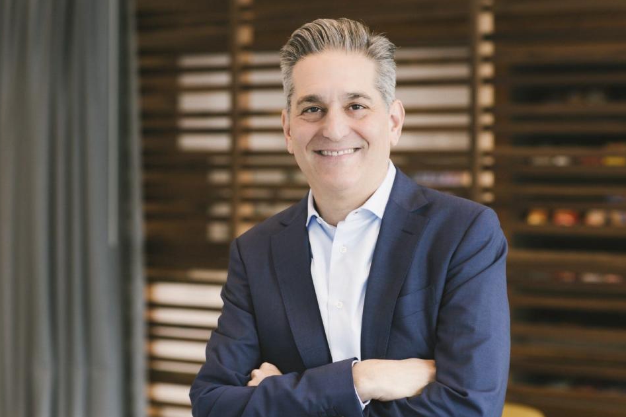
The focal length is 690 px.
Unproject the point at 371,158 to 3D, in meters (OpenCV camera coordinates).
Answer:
(0.13, -0.11, 1.49)

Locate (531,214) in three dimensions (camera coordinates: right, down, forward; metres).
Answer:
(0.87, 0.02, 2.73)

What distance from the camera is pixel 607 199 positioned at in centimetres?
271

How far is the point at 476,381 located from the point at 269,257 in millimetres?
548

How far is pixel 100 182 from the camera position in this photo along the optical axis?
304 centimetres

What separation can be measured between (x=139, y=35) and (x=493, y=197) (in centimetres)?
176

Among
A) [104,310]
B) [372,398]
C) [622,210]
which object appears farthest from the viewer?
[104,310]

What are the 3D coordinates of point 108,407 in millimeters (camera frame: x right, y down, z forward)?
(-908, 884, 3049)

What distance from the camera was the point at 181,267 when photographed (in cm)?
316

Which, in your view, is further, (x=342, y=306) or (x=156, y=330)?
(x=156, y=330)

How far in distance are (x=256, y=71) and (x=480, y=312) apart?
6.25 ft

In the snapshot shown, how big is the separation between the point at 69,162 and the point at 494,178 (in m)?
1.84

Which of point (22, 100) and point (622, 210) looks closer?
point (622, 210)

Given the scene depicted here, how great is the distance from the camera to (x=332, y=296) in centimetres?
152

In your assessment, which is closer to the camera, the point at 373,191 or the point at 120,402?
the point at 373,191

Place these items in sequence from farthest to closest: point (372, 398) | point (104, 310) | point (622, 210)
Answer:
point (104, 310) > point (622, 210) > point (372, 398)

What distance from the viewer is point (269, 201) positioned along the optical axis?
9.86ft

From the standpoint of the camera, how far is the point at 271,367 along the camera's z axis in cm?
154

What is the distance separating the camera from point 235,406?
146 centimetres

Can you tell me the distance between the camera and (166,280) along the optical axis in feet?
10.5

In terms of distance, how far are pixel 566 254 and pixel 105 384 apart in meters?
2.03

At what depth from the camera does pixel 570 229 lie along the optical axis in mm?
2573

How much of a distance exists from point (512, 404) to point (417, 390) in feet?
4.33
